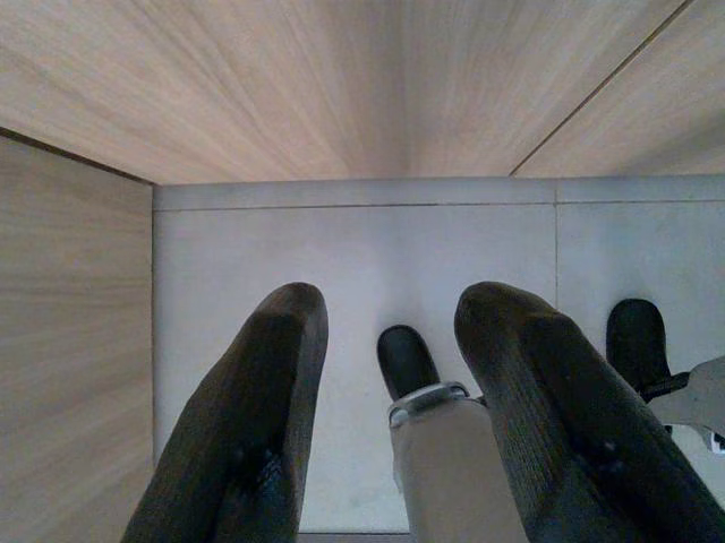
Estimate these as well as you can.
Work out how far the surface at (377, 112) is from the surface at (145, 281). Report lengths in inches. 17.8 inches
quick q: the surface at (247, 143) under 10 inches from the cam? No
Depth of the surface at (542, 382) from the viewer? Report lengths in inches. 2.6 inches
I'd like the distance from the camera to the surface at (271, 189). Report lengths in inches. 26.4 inches
